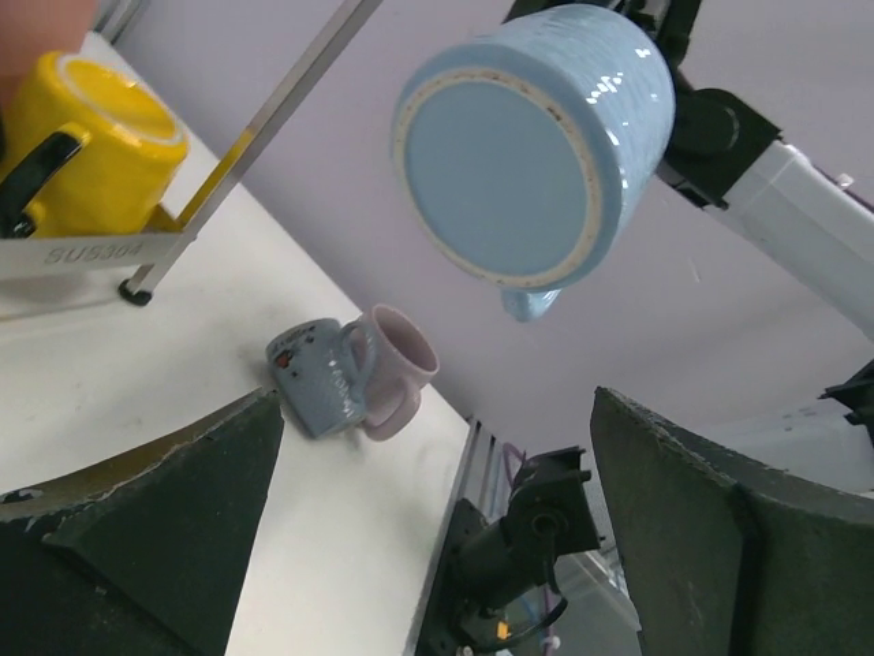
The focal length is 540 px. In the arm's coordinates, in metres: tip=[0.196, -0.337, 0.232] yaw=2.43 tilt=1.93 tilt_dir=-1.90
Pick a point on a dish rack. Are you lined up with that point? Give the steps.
Dish rack: at (153, 249)
Going straight down, the gripper lands: below the image
Gap right in the image ~ -0.137 m
Gap up in the image ~ 0.219 m
Image right, in the arm's axes = (cos(yaw), sin(yaw)) = (cos(2.43), sin(2.43)) = (-0.757, 0.653)
Image up, in the arm's axes = (-sin(yaw), cos(yaw)) = (-0.653, -0.757)
Move = gap right * image right + gap up * image up = -0.137 * (-0.757, 0.653) + 0.219 * (-0.653, -0.757) = (-0.039, -0.255) m
Goal = tip + move = (0.196, -0.337) + (-0.039, -0.255) = (0.157, -0.592) m
Distance to move = sqrt((-0.039)**2 + (-0.255)**2) = 0.258 m
Lined up (within 0.02 m)? 0.258 >= 0.02, so no
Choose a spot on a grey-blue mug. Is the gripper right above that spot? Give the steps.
Grey-blue mug: at (320, 376)
Going straight down, the gripper lands: below the image
Gap right in the image ~ 0.010 m
Gap up in the image ~ 0.259 m
Image right, in the arm's axes = (cos(yaw), sin(yaw)) = (cos(2.43), sin(2.43)) = (-0.757, 0.653)
Image up, in the arm's axes = (-sin(yaw), cos(yaw)) = (-0.653, -0.757)
Move = gap right * image right + gap up * image up = 0.010 * (-0.757, 0.653) + 0.259 * (-0.653, -0.757) = (-0.177, -0.190) m
Goal = tip + move = (0.196, -0.337) + (-0.177, -0.190) = (0.019, -0.527) m
Distance to move = sqrt((-0.177)**2 + (-0.190)**2) = 0.260 m
Lined up (within 0.02 m)? 0.260 >= 0.02, so no
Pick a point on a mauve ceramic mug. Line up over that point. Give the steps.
Mauve ceramic mug: at (399, 358)
Going straight down, the gripper lands: below the image
Gap right in the image ~ 0.055 m
Gap up in the image ~ 0.306 m
Image right, in the arm's axes = (cos(yaw), sin(yaw)) = (cos(2.43), sin(2.43)) = (-0.757, 0.653)
Image up, in the arm's axes = (-sin(yaw), cos(yaw)) = (-0.653, -0.757)
Move = gap right * image right + gap up * image up = 0.055 * (-0.757, 0.653) + 0.306 * (-0.653, -0.757) = (-0.241, -0.196) m
Goal = tip + move = (0.196, -0.337) + (-0.241, -0.196) = (-0.045, -0.533) m
Distance to move = sqrt((-0.241)**2 + (-0.196)**2) = 0.311 m
Lined up before moving (within 0.02 m)? 0.311 >= 0.02, so no
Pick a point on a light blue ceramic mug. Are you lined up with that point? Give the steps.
Light blue ceramic mug: at (533, 130)
Going straight down, the gripper lands: below the image
Gap right in the image ~ -0.027 m
Gap up in the image ~ 0.063 m
Image right, in the arm's axes = (cos(yaw), sin(yaw)) = (cos(2.43), sin(2.43)) = (-0.757, 0.653)
Image up, in the arm's axes = (-sin(yaw), cos(yaw)) = (-0.653, -0.757)
Move = gap right * image right + gap up * image up = -0.027 * (-0.757, 0.653) + 0.063 * (-0.653, -0.757) = (-0.021, -0.065) m
Goal = tip + move = (0.196, -0.337) + (-0.021, -0.065) = (0.175, -0.402) m
Distance to move = sqrt((-0.021)**2 + (-0.065)**2) = 0.068 m
Lined up (within 0.02 m)? 0.068 >= 0.02, so no
